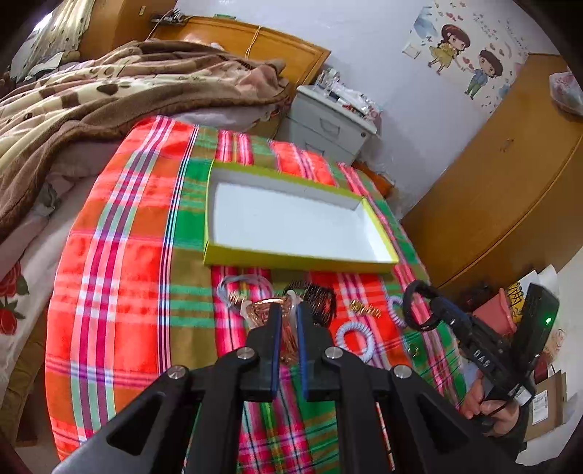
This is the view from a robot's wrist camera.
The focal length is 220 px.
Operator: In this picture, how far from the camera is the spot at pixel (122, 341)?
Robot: Approximately 13.6 centimeters.
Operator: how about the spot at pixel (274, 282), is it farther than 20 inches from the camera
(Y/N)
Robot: N.
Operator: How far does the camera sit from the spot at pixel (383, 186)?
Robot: Approximately 122.2 centimeters.
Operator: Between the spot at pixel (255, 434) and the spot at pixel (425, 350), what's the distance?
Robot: Approximately 28.2 centimeters.
